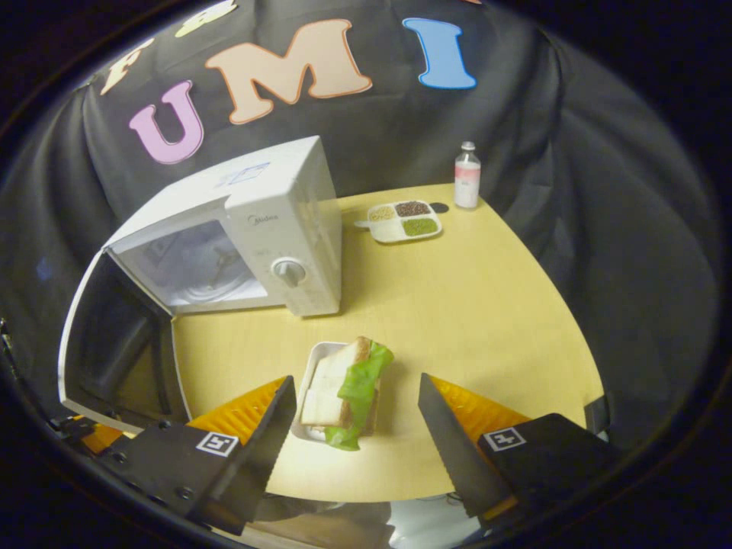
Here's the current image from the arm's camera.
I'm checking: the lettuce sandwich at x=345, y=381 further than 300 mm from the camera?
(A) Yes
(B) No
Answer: B
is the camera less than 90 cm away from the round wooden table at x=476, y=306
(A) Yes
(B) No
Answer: A
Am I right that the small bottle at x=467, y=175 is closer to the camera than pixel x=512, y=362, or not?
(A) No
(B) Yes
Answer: A
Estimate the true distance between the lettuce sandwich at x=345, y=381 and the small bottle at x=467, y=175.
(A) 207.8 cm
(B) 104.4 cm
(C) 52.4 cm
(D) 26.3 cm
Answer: C
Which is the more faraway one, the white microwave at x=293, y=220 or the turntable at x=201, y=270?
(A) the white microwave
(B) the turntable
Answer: B
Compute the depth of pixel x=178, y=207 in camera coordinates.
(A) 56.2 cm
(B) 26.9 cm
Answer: B
